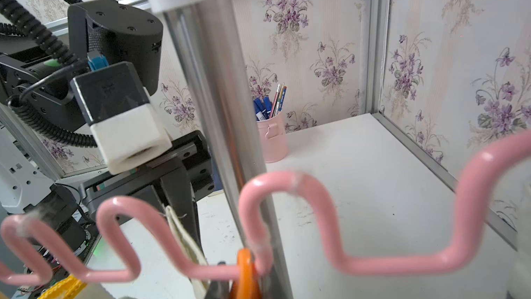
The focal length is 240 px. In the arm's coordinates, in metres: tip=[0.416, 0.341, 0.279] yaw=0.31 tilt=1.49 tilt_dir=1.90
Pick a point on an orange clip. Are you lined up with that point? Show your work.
Orange clip: at (245, 283)
Where the gripper would land if lowered vertically: (244, 276)
Gap right in the image ≈ 0.005 m
Gap up in the image ≈ -0.012 m
Image right, in the arm's axes = (cos(yaw), sin(yaw)) = (cos(0.31), sin(0.31)) = (0.952, 0.305)
Image up, in the arm's axes = (-sin(yaw), cos(yaw)) = (-0.305, 0.952)
Move = gap right × image right + gap up × image up = 0.005 × (0.952, 0.305) + (-0.012) × (-0.305, 0.952) = (0.008, -0.010) m
Target = tip + move = (0.416, 0.341) + (0.008, -0.010) = (0.424, 0.331) m
Distance to move = √(0.008² + (-0.010)²) = 0.013 m
Lined up (within 0.02 m)? 0.013 < 0.02, so yes
